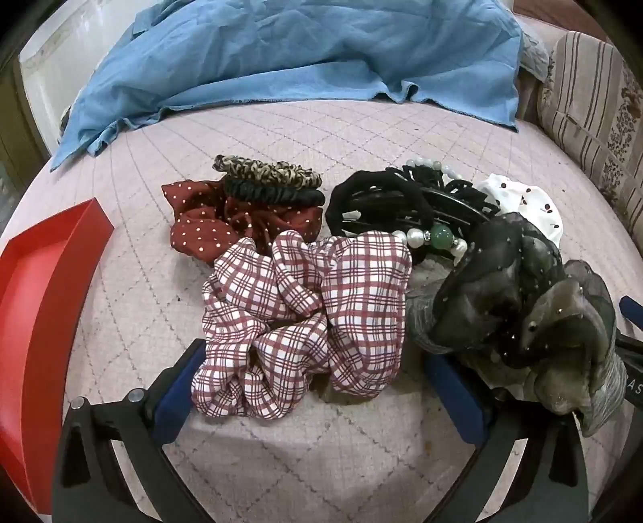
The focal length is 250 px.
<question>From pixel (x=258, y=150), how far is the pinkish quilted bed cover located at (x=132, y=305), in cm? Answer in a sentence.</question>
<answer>Going straight from pixel (x=258, y=150) to the pinkish quilted bed cover located at (x=132, y=305) covers 16.4 cm.</answer>
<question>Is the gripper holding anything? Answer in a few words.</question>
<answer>No, nothing</answer>
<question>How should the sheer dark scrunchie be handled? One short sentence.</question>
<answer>Grip it gently so the delicate fabric doesn't snag or tear.</answer>
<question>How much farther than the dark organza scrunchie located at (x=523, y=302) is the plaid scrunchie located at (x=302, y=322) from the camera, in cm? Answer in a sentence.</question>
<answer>The extra depth of the plaid scrunchie located at (x=302, y=322) over the dark organza scrunchie located at (x=523, y=302) is 2.8 cm.</answer>
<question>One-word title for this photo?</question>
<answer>Scrunchies</answer>
